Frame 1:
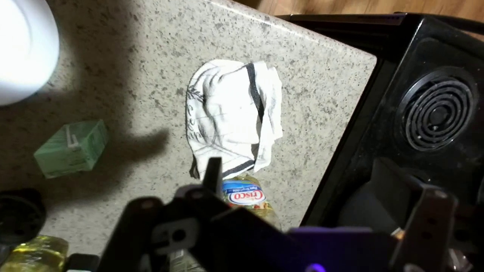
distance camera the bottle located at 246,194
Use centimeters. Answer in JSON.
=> {"value_cm": 50.1}
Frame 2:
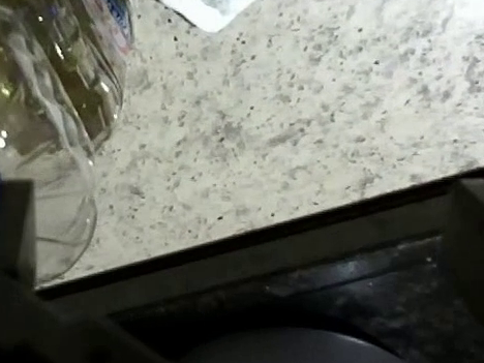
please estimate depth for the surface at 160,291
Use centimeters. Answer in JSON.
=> {"value_cm": 47.6}
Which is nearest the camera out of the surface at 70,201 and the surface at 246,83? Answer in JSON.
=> {"value": "surface at 70,201"}
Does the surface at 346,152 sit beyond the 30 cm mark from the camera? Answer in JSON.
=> {"value": true}
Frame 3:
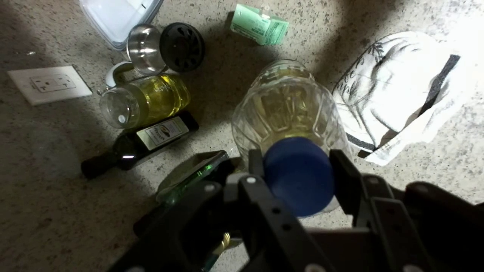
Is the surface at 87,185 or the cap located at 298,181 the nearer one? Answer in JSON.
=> {"value": "cap located at 298,181"}
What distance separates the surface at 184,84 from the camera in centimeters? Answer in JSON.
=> {"value_cm": 62.9}
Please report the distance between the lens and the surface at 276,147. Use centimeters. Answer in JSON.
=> {"value_cm": 16.4}
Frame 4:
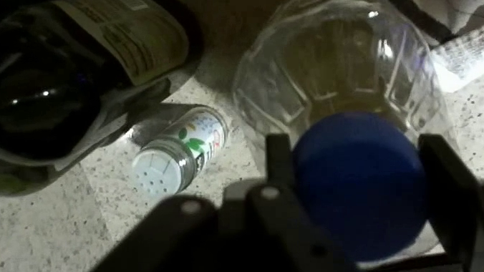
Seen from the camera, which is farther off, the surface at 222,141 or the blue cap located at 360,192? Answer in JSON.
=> {"value": "surface at 222,141"}
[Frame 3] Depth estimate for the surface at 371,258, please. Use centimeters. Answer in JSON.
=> {"value_cm": 8.4}
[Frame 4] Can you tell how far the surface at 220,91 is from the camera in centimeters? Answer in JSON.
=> {"value_cm": 44.9}
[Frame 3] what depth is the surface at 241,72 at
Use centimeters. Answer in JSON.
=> {"value_cm": 57.4}
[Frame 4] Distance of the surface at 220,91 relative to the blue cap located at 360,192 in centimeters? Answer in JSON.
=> {"value_cm": 31.4}
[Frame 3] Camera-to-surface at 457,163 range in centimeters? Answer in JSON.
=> {"value_cm": 47.3}
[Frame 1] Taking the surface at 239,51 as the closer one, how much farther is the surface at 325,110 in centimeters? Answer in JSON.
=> {"value_cm": 7.5}
